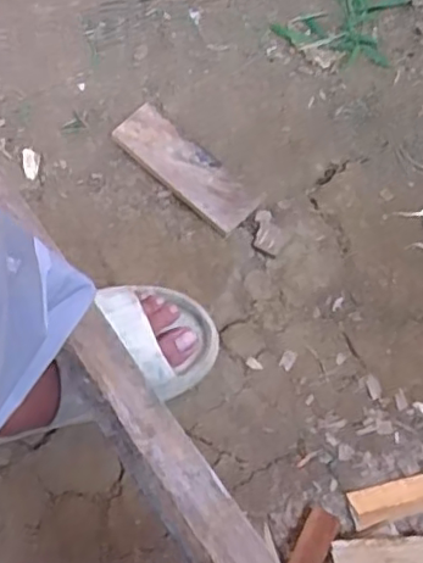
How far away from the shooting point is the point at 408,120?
2.752ft

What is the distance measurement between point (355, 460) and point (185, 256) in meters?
0.264

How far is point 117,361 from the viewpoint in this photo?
0.534 m

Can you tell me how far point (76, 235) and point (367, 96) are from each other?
1.253 ft

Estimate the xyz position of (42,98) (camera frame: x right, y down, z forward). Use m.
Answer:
(-0.196, -0.212, 0.803)

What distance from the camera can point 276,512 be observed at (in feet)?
2.248

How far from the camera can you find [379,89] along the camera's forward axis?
852 millimetres

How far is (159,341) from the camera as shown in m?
0.687

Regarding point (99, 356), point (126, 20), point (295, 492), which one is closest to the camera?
point (99, 356)

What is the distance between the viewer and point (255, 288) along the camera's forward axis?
0.754 metres

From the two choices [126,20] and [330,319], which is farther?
[126,20]

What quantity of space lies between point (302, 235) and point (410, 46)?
0.966ft

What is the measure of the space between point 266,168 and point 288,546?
389 millimetres

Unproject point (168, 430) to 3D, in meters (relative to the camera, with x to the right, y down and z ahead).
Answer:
(-0.031, 0.107, 0.514)

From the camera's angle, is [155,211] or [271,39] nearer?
[155,211]

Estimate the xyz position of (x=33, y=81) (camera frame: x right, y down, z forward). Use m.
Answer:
(-0.208, -0.234, 0.809)

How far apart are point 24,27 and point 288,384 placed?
52.0 centimetres

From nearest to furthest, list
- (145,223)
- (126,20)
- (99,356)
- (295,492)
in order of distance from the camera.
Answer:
(99,356) < (295,492) < (145,223) < (126,20)

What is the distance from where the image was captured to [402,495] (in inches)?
27.02

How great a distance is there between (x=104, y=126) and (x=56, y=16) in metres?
0.161

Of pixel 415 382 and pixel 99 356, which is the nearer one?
pixel 99 356

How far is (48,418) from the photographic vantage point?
63.9 centimetres

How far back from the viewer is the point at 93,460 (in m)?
0.684
